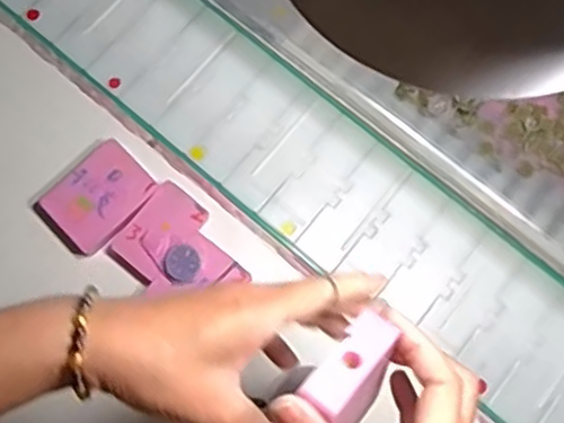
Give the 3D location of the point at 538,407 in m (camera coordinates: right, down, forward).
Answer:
(0.194, 0.147, 0.568)

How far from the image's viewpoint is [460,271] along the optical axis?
586mm

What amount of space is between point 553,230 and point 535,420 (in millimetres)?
150

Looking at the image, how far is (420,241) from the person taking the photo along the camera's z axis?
1.939ft

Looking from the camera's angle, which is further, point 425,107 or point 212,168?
point 212,168

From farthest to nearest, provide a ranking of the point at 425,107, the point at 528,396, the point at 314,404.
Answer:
the point at 528,396
the point at 425,107
the point at 314,404

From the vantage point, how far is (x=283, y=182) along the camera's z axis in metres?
0.596

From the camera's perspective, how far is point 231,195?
1.933 feet

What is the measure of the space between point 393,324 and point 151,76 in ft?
1.104

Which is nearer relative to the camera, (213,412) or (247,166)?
(213,412)

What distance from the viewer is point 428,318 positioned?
57.9 centimetres

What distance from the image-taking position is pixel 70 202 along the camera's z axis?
0.568 meters

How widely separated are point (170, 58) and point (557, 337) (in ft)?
1.264

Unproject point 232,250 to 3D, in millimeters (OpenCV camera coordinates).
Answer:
(-39, 30, 579)

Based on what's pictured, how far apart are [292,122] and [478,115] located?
16.4cm

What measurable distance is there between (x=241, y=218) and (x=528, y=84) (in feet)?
1.404

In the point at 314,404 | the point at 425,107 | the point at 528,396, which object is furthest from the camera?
the point at 528,396

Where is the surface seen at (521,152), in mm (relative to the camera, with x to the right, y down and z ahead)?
(167, -42, 505)

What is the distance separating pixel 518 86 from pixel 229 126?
1.442 feet

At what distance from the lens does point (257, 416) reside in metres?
0.362

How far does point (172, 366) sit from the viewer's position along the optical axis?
1.137 ft

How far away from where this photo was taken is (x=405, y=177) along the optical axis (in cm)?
59.9

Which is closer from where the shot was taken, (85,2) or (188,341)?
(188,341)
